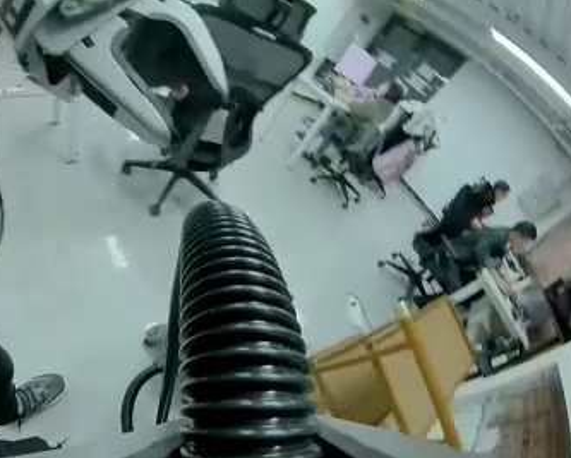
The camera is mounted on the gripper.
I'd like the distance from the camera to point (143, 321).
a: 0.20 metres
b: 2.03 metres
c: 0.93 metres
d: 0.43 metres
c

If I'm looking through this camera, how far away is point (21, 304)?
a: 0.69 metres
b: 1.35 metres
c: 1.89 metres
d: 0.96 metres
a

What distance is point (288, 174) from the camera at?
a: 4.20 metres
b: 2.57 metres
b

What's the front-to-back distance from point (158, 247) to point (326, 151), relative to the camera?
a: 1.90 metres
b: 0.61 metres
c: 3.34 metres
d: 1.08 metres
a

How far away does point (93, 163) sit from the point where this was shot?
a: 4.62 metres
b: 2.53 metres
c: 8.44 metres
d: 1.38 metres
d

